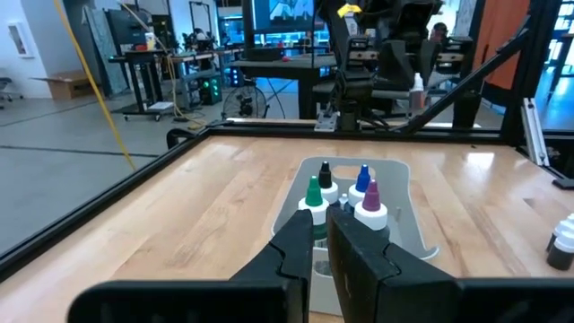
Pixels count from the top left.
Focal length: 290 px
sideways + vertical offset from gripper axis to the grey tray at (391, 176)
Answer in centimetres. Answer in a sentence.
In the gripper's own frame, pointing the fingers straight at the grey tray at (391, 176) calls for a shift of 12.4 cm to the right and 9.0 cm down.
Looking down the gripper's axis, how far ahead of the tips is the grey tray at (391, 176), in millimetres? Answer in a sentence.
Depth-wise, along the approach, the grey tray at (391, 176) lies in front of the fingers by 258 mm.
